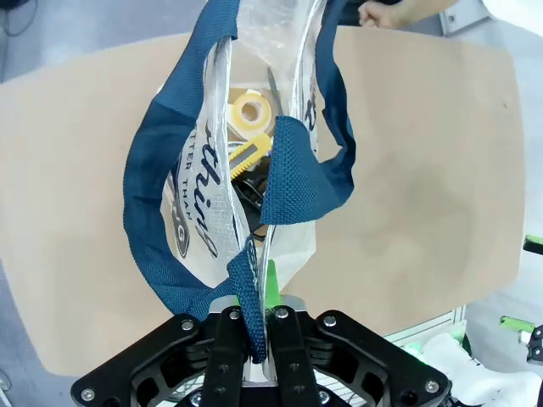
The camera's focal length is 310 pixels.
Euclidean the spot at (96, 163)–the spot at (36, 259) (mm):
214
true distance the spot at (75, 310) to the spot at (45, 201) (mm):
202
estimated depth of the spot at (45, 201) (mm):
429
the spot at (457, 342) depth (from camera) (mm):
779
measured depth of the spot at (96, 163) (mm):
438
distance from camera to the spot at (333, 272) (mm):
538
